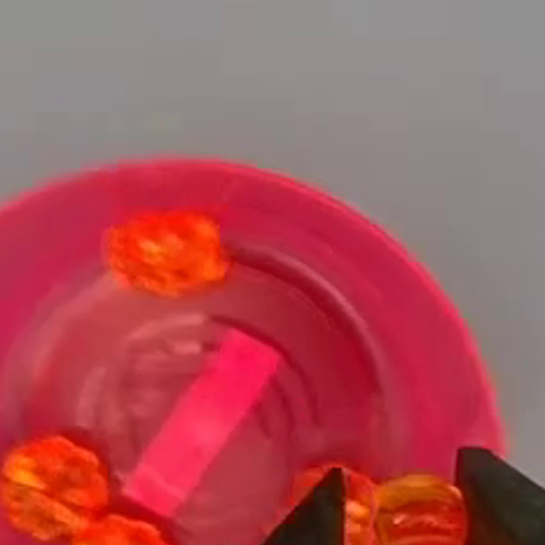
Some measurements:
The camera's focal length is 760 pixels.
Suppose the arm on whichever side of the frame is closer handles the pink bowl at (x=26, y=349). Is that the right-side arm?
No
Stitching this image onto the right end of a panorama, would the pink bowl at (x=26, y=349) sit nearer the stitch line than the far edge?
Yes
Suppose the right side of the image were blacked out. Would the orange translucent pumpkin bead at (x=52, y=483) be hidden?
No
